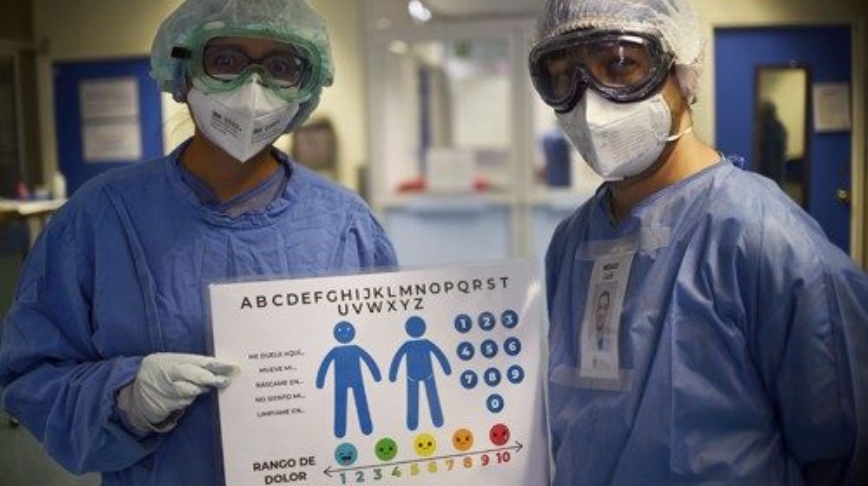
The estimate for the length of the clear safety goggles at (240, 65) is 0.6 ft.
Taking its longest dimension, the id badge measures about 0.5 ft.
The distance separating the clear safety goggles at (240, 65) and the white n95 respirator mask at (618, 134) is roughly 1.4 ft.
